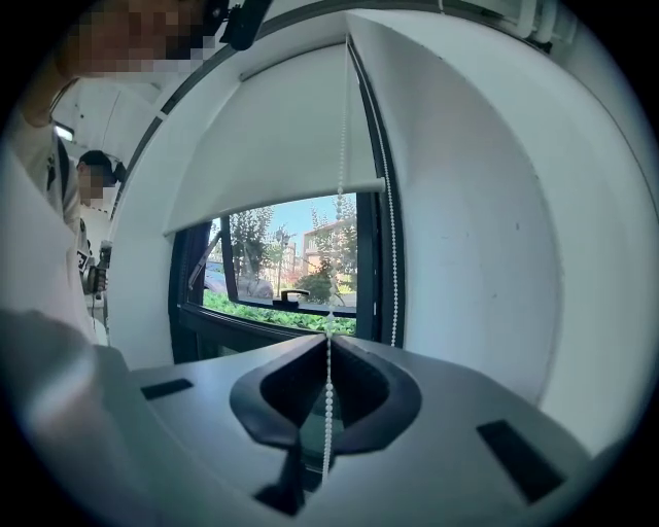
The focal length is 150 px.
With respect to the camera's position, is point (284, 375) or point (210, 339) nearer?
point (284, 375)

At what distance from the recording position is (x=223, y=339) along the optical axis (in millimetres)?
373

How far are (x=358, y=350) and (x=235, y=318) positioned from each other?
1.386 ft

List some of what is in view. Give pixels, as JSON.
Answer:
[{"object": "window", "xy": [289, 279]}, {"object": "white roller blind", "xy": [279, 145]}]

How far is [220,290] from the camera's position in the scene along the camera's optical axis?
26.02 inches

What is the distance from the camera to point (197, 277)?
53.9 cm

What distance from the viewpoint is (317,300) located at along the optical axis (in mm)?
571

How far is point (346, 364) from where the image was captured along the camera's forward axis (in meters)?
0.083

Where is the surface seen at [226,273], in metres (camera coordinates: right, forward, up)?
(-0.497, 0.664, -0.054)

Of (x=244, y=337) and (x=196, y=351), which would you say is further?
(x=196, y=351)

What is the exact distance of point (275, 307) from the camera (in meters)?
0.618

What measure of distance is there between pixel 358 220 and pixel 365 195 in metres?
0.060

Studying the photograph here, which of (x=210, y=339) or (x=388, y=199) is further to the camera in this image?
(x=210, y=339)

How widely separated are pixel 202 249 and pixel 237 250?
0.158 metres

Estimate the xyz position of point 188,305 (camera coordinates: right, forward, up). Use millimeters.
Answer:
(-508, 436, -156)

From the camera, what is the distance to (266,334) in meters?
0.329

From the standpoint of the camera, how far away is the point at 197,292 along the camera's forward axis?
536 mm
